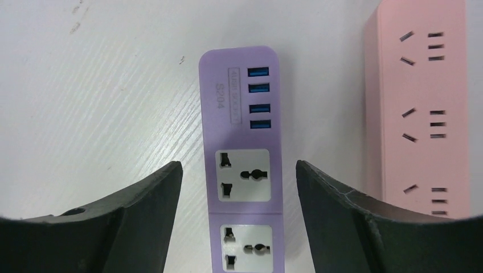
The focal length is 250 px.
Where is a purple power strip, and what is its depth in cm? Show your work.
Location: (238, 70)
Opposite edges: (205, 161), (281, 159)
Apparent span = √((281 - 205)² + (161 - 159)²) = 76 px
Actual span ≈ 4.8 cm
Distance from the camera = focal length · actual span / apparent span = 250 · 4.8 / 76 = 15.8 cm
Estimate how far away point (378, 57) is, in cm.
13.8
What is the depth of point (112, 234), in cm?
7.0
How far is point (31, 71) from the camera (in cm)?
19.9
